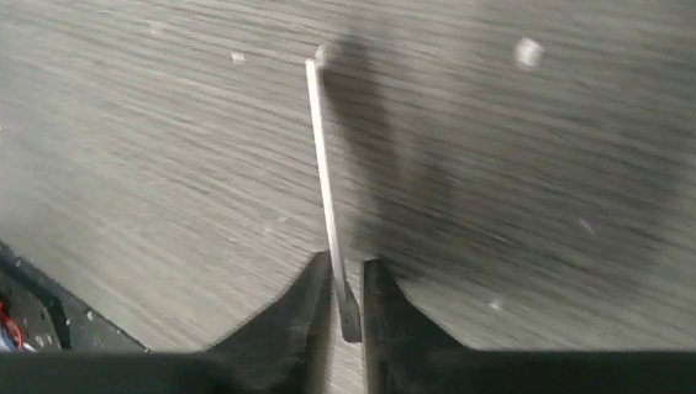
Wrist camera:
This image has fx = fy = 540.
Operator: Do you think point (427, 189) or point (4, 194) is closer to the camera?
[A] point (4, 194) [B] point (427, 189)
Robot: B
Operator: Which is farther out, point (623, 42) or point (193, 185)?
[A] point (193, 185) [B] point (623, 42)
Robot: A
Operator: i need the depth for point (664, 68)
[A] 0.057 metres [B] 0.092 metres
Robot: B
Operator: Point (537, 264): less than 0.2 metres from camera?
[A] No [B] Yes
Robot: B
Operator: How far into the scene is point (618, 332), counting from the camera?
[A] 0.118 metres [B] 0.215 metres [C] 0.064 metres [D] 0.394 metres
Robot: A
